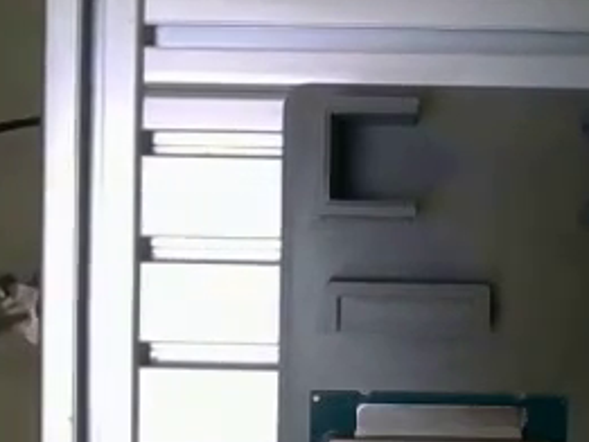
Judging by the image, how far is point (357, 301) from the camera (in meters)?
0.31

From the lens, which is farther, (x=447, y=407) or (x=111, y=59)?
(x=111, y=59)

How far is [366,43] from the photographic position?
0.33m

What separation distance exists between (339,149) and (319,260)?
0.134 ft

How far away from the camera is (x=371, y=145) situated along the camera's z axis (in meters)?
0.32

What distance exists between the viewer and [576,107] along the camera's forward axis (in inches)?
12.44

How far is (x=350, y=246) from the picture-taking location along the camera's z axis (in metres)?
0.32

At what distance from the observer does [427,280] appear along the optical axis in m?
0.32

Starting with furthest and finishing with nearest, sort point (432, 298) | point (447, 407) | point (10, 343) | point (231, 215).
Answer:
point (10, 343), point (231, 215), point (432, 298), point (447, 407)

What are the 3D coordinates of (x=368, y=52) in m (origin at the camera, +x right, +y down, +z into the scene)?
(0.028, -0.062, 0.329)

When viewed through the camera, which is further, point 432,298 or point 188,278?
point 188,278

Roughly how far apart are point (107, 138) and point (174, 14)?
0.172 ft

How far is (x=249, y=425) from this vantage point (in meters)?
0.34

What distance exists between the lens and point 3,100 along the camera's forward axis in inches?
47.13

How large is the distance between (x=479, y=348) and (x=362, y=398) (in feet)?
0.55

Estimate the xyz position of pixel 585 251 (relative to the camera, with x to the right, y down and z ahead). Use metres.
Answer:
(0.105, 0.011, 0.316)

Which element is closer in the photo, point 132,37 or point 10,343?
point 132,37

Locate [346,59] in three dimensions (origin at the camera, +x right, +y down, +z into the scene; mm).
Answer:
(20, -59, 330)

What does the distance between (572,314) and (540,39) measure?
10.1 centimetres

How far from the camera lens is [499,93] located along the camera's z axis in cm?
31.9

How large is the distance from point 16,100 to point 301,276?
959 millimetres

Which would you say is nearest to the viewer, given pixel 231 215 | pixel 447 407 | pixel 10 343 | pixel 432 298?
pixel 447 407

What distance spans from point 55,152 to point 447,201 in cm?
14.6
